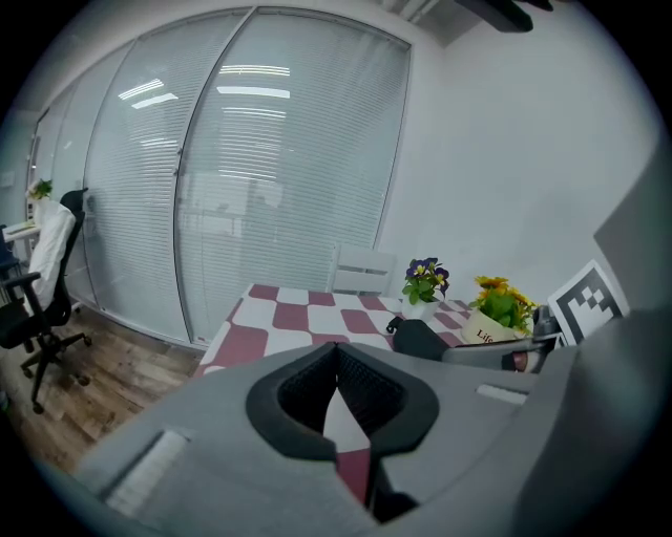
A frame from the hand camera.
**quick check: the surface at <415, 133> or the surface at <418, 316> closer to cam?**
the surface at <418, 316>

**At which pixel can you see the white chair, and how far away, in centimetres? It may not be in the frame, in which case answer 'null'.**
<361, 272>, 82.8 cm

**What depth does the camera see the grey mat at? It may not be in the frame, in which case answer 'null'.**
null

